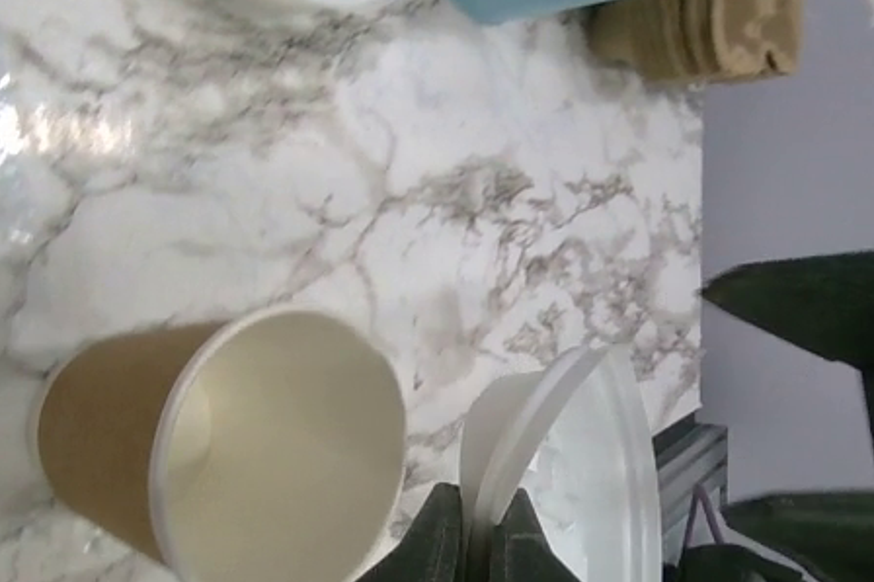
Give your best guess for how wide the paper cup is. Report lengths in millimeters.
102 mm
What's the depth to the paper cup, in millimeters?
279 mm
